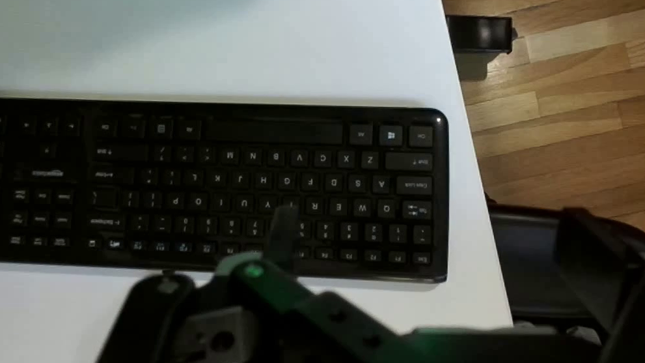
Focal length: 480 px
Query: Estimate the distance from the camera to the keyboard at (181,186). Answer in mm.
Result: 397
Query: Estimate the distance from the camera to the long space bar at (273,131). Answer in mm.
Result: 390
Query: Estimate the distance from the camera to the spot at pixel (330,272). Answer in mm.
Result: 379
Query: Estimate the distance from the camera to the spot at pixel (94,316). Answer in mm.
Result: 417
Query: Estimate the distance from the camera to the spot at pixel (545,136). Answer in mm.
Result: 1070
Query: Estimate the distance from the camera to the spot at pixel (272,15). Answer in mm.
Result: 406
